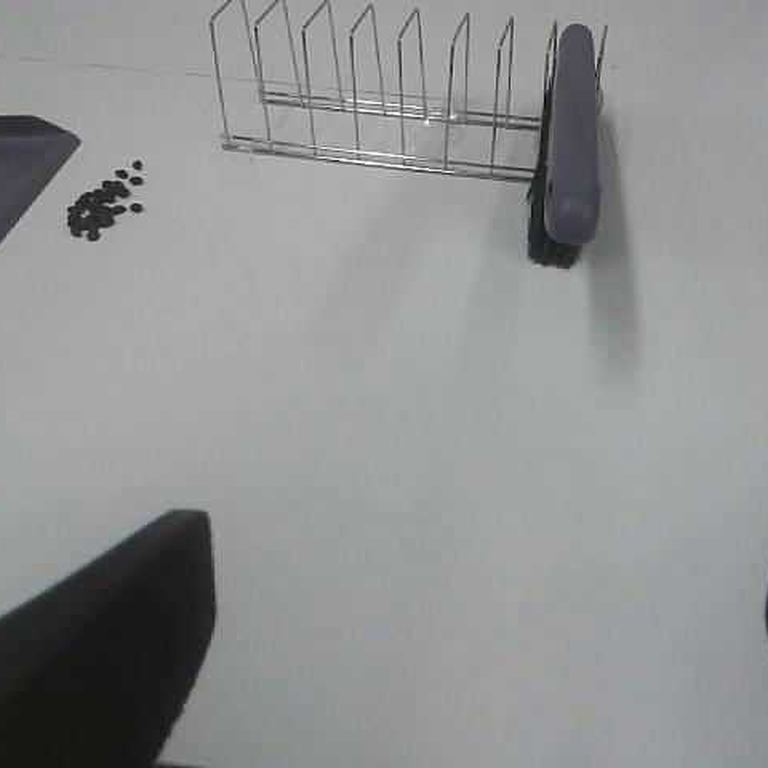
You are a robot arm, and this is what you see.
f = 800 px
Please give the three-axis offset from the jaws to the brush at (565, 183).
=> I'd say 2 inches right, 0 inches up and 12 inches forward.
